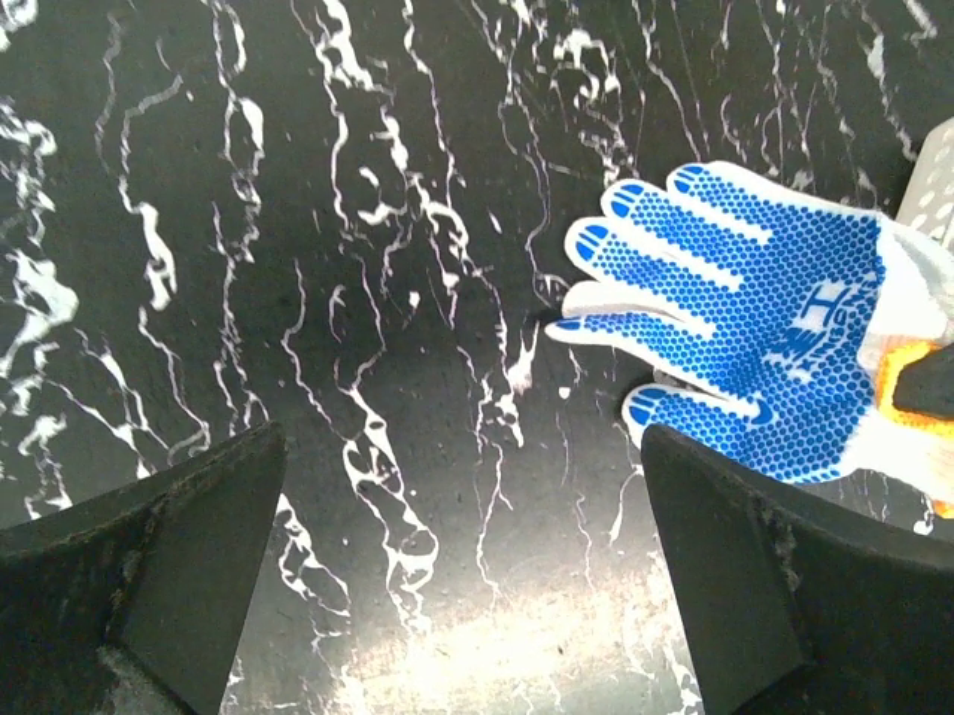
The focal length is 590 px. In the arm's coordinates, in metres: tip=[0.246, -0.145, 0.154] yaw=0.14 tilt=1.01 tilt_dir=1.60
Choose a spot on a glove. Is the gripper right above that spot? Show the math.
Glove: at (766, 294)
Spot straight below the gripper: (413, 438)
Error right in the image ≈ 0.160 m
Error up in the image ≈ 0.067 m
Image right, in the arm's axes = (cos(yaw), sin(yaw)) = (cos(0.14), sin(0.14)) = (0.990, 0.140)
Image up, in the arm's axes = (-sin(yaw), cos(yaw)) = (-0.140, 0.990)
Move = error right × image right + error up × image up = 0.160 × (0.990, 0.140) + 0.067 × (-0.140, 0.990) = (0.149, 0.089) m
Goal = tip + move = (0.246, -0.145) + (0.149, 0.089) = (0.395, -0.056) m
Length of the move = √(0.149² + 0.089²) = 0.174 m
Lined up (within 0.02 m)? 0.174 ≥ 0.02, so no
